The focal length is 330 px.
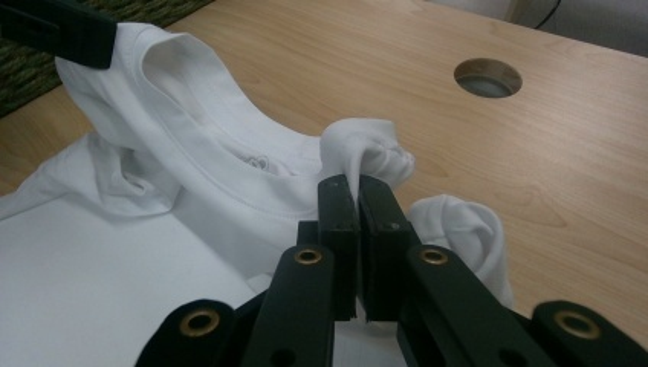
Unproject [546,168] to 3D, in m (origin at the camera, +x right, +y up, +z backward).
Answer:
(0.137, 0.009, -0.203)

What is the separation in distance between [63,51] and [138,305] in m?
0.126

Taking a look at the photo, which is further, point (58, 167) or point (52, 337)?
point (58, 167)

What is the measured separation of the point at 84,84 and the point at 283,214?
5.00 inches

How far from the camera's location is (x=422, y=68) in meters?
0.268

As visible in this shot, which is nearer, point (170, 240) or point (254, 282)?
point (254, 282)

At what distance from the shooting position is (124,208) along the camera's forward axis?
200mm

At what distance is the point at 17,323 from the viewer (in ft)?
0.550

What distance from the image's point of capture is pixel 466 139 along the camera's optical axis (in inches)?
8.69

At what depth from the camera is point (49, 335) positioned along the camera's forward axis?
16.3 centimetres

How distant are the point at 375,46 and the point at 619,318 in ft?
0.805

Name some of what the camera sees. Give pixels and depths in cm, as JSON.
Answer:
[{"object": "T-shirt", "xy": [367, 153], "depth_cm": 10.5}]

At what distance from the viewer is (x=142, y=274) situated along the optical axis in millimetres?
179

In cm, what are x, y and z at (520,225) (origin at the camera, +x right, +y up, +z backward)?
(10.9, -2.3, -18.2)

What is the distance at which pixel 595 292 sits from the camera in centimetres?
15.9

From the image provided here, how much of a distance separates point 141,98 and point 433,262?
0.525 feet

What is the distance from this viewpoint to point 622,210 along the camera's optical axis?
0.602 ft

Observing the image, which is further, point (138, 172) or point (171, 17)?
point (171, 17)
